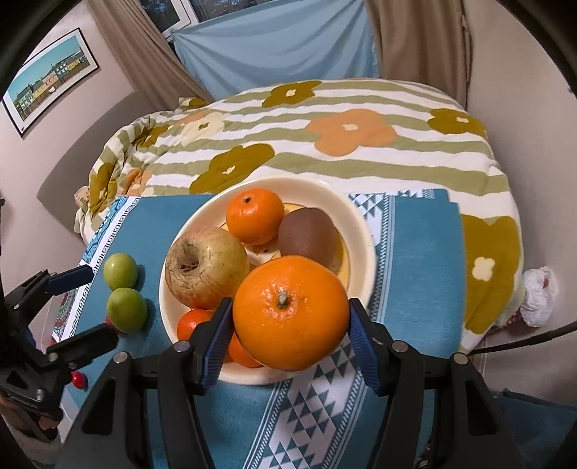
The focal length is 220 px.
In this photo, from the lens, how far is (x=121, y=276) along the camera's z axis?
222 millimetres

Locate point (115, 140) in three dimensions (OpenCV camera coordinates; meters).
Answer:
(-0.905, -0.556, 0.790)

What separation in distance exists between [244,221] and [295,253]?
0.06m

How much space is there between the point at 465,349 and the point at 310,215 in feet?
1.43

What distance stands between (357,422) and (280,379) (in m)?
0.07

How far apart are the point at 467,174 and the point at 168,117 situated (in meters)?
1.64

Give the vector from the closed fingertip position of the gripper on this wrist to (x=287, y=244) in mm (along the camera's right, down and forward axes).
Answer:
(-2, -39, 48)

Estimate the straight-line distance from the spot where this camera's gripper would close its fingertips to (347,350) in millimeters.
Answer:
67

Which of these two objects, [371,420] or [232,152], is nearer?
[371,420]

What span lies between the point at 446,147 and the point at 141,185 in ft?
3.97

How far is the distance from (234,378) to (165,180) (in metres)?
0.88

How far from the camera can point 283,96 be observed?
85.8cm

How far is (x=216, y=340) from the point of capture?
0.08m

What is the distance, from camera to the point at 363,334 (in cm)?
8.5

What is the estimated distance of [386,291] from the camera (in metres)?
0.17

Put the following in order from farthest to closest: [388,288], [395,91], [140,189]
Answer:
[140,189], [395,91], [388,288]

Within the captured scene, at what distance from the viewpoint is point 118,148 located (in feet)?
2.64

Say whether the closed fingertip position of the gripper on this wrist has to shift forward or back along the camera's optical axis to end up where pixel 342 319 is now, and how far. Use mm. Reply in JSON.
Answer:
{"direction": "back", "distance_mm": 32}

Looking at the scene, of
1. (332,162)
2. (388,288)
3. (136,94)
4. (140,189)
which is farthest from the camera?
(136,94)

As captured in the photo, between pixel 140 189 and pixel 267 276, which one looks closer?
pixel 267 276

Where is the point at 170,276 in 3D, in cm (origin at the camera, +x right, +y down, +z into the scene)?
(-9.4, 2.3, 15.7)

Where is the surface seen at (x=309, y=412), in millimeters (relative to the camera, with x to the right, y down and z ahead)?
(16, 126, 134)

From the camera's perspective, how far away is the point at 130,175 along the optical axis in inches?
34.16

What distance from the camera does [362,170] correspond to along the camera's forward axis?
1.678 ft

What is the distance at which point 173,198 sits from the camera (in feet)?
1.12

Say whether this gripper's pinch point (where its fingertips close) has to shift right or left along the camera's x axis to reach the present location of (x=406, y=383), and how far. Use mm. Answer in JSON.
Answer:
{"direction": "right", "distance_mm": 37}

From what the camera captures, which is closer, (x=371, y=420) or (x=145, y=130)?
(x=371, y=420)
